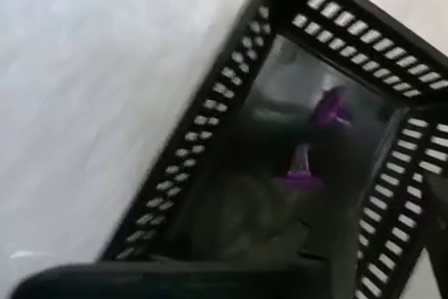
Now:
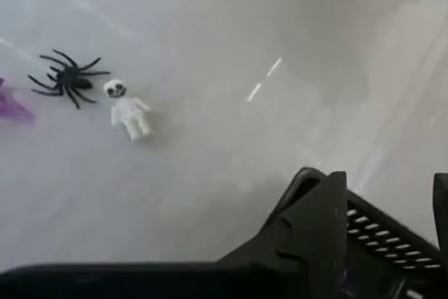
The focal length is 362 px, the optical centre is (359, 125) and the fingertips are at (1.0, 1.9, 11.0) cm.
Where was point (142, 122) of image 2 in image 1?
out of view
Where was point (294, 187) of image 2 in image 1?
out of view
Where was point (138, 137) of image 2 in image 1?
out of view
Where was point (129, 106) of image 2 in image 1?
out of view
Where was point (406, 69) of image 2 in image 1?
out of view
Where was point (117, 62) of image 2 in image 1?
out of view
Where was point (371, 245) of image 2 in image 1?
[369, 68]
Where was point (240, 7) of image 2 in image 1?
out of view
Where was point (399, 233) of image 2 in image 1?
[404, 41]
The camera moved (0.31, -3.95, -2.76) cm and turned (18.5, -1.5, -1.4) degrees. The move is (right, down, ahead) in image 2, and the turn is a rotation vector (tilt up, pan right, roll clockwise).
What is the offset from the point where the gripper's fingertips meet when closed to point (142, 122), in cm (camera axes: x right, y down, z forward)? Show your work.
Match in image 1: out of view, so can't triangulate
Depth by eye ≈ 19.2 cm
Right of the camera = (x − centre x) × depth ÷ focal length = (142 − 359) × 19.2 ÷ 362 = -11.5 cm
Down from the camera = (y − centre y) × depth ÷ focal length = (122 − 125) × 19.2 ÷ 362 = -0.2 cm
From the fingertips = (right, down, depth) − fingertips = (-11.5, -0.2, 19.2) − (1.0, 1.9, 11.0) = (-12.5, -2.1, 8.2) cm
Is that point where the fingertips would close? no
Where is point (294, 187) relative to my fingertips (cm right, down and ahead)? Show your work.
Match in image 1: out of view, so can't triangulate
Depth by eye ≈ 16.6 cm
Right of the camera = (x − centre x) × depth ÷ focal length = (294 − 359) × 16.6 ÷ 362 = -3.0 cm
Down from the camera = (y − centre y) × depth ÷ focal length = (187 − 125) × 16.6 ÷ 362 = 2.8 cm
From the fingertips = (right, down, depth) − fingertips = (-3.0, 2.8, 16.6) − (1.0, 1.9, 11.0) = (-4.0, 0.9, 5.6) cm
Is that point where the fingertips would close? no
